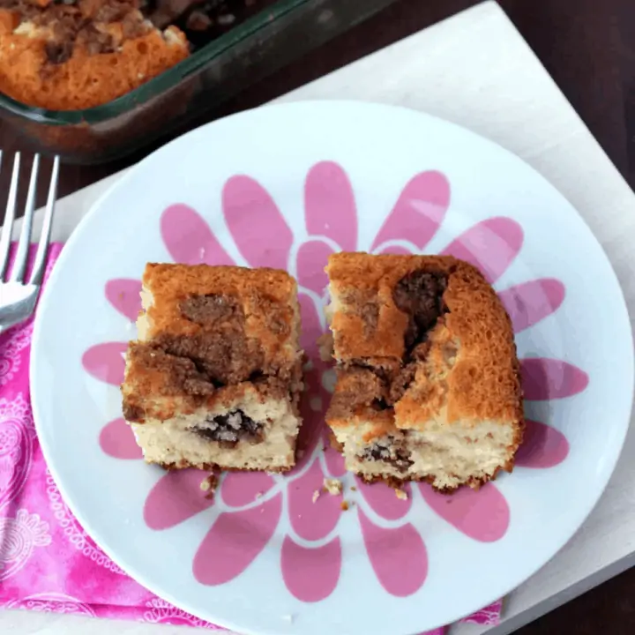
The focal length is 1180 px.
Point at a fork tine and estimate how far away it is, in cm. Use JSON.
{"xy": [46, 227], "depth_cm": 42.7}
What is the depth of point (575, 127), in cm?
44.2
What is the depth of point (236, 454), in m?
0.393
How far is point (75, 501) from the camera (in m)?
0.379
